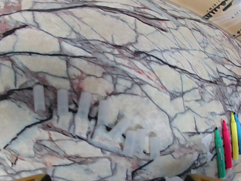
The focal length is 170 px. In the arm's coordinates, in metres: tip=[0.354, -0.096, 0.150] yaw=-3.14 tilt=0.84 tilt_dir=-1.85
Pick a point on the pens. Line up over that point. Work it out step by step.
Pens: at (239, 134)
Where the gripper would land: (79, 166)
Error right in the image ≈ 0.387 m
Error up in the image ≈ 0.038 m
Image right, in the arm's axes = (cos(yaw), sin(yaw)) = (cos(-3.14), sin(-3.14)) = (-1.000, -0.002)
Image up, in the arm's axes = (-sin(yaw), cos(yaw)) = (0.002, -1.000)
Move = error right · image right + error up · image up = 0.387 · (-1.000, -0.002) + 0.038 · (0.002, -1.000) = (-0.387, -0.039) m
Goal = tip + move = (0.354, -0.096) + (-0.387, -0.039) = (-0.033, -0.135) m
Length of the move = √((-0.387)² + (-0.039)²) = 0.389 m
Lined up already (within 0.02 m)? 0.389 ≥ 0.02, so no
